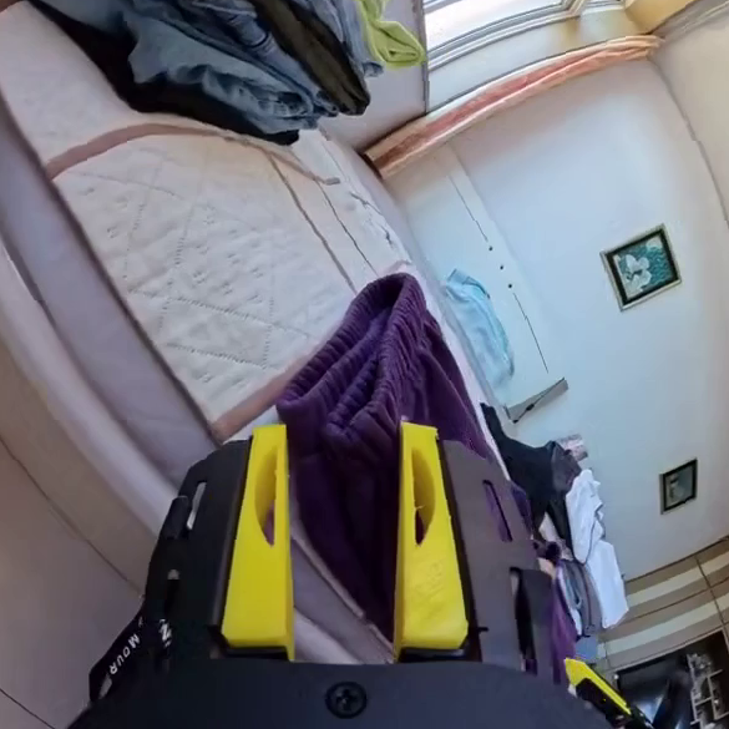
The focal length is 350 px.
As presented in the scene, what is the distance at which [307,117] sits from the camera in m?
0.441

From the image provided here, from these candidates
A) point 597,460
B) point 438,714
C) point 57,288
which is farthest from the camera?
point 597,460

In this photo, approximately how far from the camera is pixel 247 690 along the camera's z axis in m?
0.036

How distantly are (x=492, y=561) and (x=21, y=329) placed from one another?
0.939 feet

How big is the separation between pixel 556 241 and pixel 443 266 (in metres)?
0.864

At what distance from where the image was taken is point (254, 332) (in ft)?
0.679

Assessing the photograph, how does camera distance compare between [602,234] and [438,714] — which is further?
[602,234]

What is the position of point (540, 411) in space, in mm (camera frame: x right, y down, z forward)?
(1450, 339, 2690)

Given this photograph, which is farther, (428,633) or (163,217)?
(163,217)

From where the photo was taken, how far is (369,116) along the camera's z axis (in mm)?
1630

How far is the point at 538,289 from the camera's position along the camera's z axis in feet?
7.942

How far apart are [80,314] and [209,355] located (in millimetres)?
87

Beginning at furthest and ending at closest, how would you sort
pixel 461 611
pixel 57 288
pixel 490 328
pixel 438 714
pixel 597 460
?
pixel 597 460
pixel 490 328
pixel 57 288
pixel 461 611
pixel 438 714

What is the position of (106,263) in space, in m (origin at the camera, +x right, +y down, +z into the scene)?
(-0.144, -0.065, 0.165)

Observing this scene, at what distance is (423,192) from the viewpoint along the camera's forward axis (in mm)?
2301

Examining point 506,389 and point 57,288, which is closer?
point 57,288

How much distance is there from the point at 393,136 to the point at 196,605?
232.4 cm

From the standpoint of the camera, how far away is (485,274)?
2.423 meters

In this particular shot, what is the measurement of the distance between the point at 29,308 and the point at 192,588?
230 mm

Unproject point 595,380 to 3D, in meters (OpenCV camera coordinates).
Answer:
(1.867, 0.057, 2.529)

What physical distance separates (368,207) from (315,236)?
2.166 ft

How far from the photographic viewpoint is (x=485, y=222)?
2323mm

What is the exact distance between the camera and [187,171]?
20.2 centimetres
